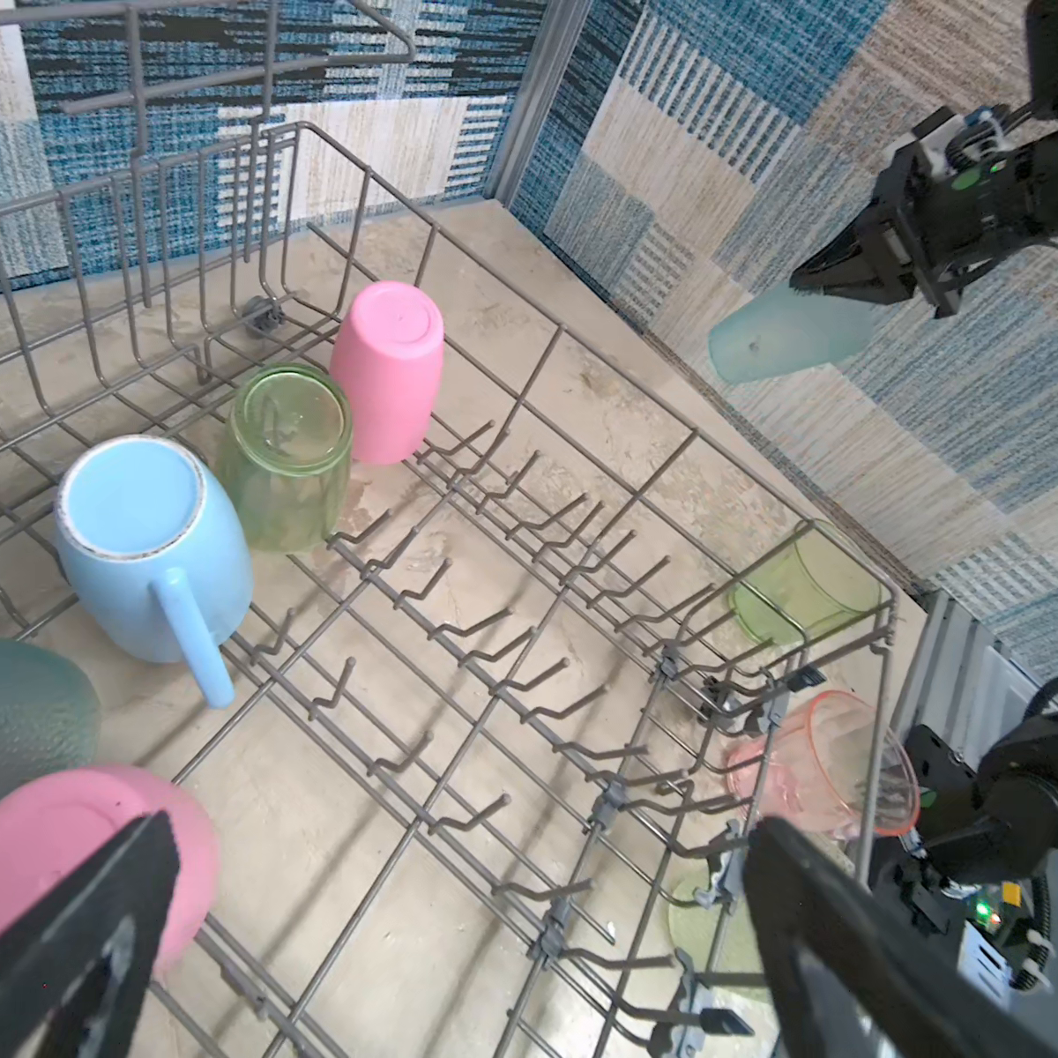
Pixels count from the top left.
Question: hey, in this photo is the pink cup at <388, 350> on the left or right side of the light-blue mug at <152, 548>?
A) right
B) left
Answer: A

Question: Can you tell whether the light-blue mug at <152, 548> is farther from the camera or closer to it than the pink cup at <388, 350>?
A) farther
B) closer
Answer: B

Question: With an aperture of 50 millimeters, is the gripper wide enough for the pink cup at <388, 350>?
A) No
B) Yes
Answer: A

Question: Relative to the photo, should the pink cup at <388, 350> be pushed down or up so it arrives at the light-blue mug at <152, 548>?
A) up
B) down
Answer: B

